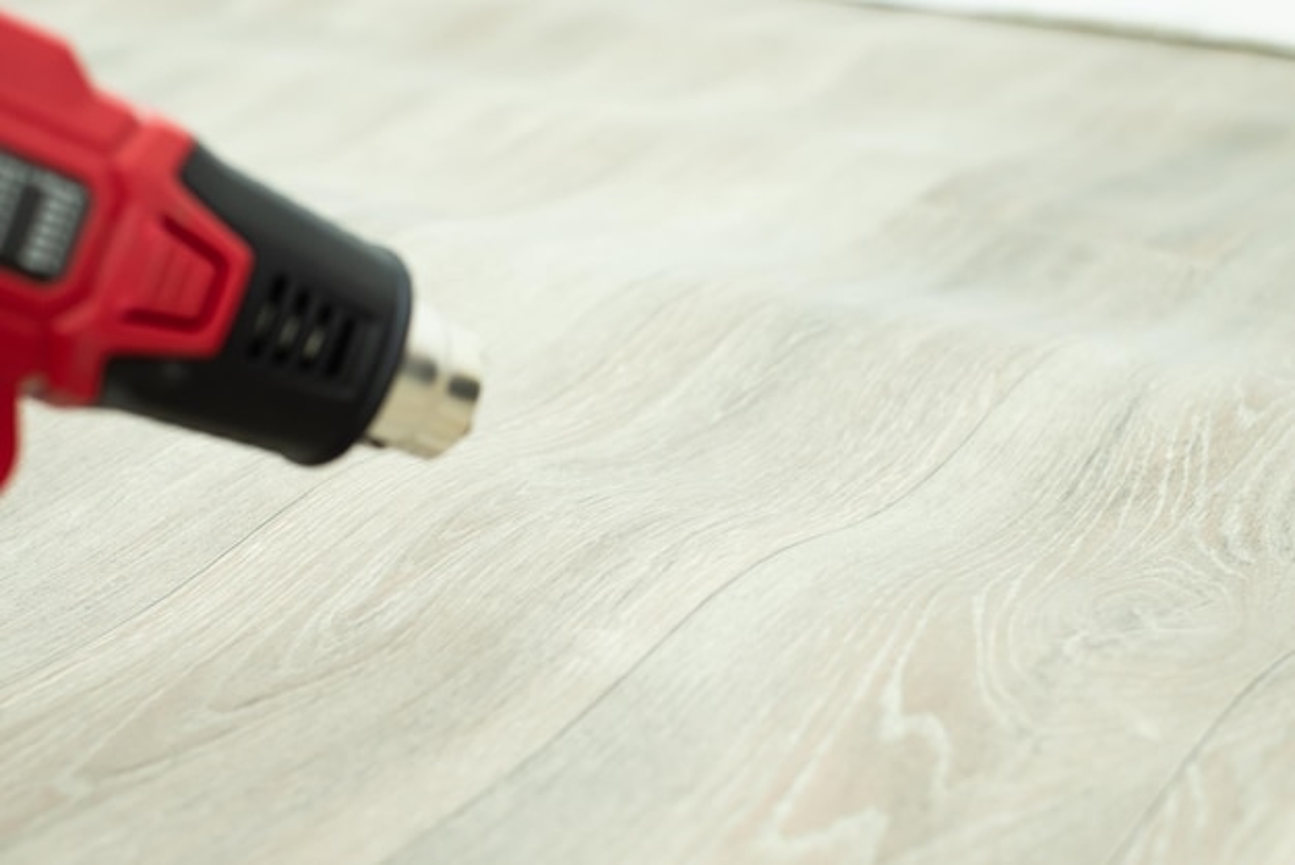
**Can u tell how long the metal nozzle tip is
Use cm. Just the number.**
3.4

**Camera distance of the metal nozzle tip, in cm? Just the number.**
66.8

